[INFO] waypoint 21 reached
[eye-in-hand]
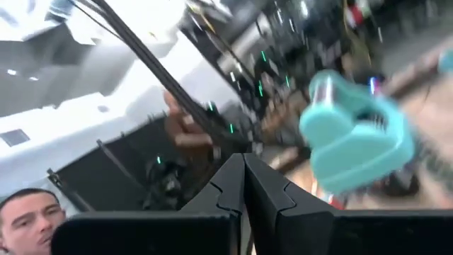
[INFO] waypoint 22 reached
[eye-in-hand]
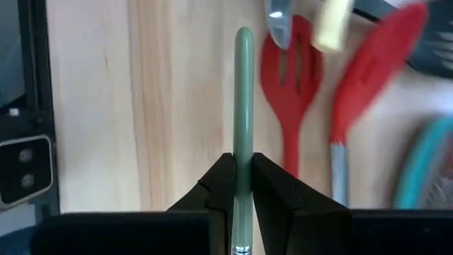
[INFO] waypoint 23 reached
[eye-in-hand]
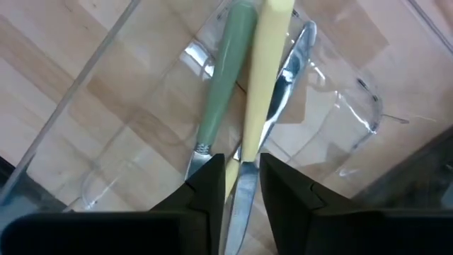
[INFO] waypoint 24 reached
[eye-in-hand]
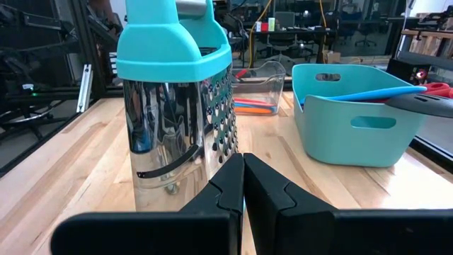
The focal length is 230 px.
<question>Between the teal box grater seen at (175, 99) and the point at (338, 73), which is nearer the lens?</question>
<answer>the teal box grater seen at (175, 99)</answer>
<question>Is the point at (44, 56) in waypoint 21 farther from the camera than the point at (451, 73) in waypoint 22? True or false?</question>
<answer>true</answer>
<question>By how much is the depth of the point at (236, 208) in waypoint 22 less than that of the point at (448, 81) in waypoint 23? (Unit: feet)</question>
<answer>0.2 feet</answer>
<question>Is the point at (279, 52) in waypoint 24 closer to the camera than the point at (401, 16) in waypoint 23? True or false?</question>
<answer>false</answer>
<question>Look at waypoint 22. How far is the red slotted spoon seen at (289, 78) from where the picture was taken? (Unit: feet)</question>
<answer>0.6 feet</answer>
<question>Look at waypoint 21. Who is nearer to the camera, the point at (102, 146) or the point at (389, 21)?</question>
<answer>the point at (102, 146)</answer>
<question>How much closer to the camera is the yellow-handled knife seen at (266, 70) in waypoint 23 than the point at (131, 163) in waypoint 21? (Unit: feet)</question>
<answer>8.2 feet</answer>
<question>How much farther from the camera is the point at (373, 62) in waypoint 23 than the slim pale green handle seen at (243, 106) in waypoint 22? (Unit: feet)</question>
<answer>0.2 feet</answer>
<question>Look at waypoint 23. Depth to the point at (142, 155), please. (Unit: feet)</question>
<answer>0.6 feet</answer>
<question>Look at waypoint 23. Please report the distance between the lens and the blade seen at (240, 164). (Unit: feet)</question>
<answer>0.5 feet</answer>
